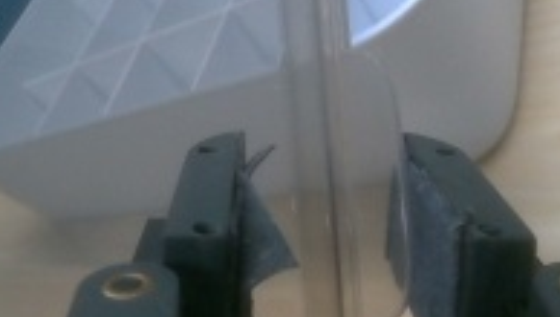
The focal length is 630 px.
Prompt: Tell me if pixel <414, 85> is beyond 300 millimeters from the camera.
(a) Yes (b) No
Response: b

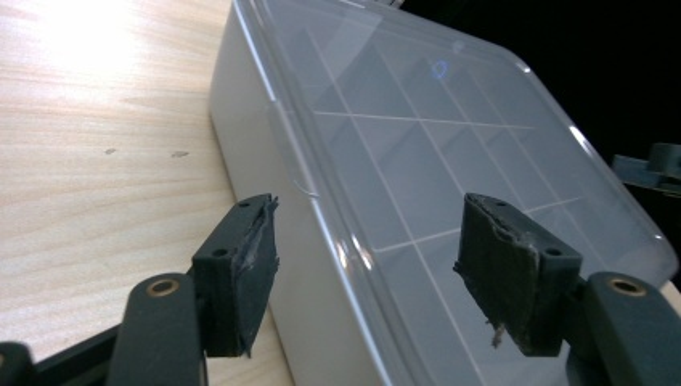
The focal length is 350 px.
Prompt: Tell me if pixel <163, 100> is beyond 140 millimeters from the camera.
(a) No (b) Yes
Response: b

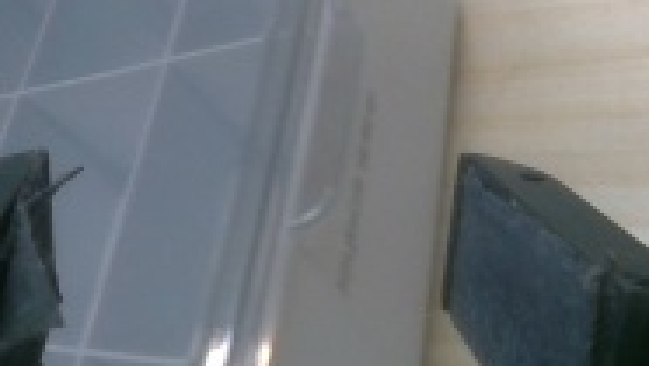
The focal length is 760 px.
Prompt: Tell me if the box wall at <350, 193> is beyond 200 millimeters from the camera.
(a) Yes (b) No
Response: b

